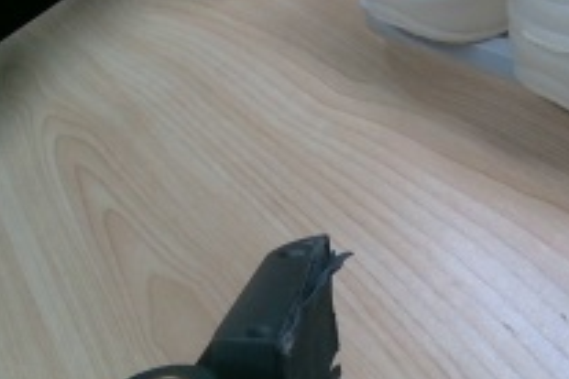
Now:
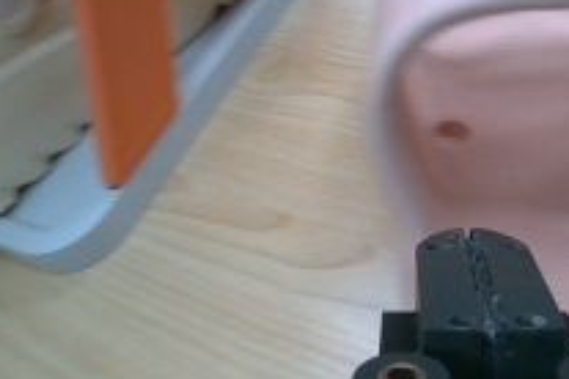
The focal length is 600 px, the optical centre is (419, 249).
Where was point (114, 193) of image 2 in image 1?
out of view
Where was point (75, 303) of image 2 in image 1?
out of view
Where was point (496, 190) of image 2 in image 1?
out of view
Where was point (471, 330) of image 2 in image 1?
on the gripper
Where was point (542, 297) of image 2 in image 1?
on the gripper
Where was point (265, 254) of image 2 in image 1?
out of view
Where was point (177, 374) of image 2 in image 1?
out of view
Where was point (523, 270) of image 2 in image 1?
on the gripper
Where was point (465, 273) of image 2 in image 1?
on the gripper
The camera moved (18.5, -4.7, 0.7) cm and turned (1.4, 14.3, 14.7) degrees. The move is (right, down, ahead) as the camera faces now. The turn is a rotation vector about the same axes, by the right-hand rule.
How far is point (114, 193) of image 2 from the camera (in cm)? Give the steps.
Same point in image 1: out of view, so can't triangulate
Depth ≈ 20.0 cm
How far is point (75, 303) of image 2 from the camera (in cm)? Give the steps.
Same point in image 1: out of view, so can't triangulate
Depth ≈ 19.6 cm
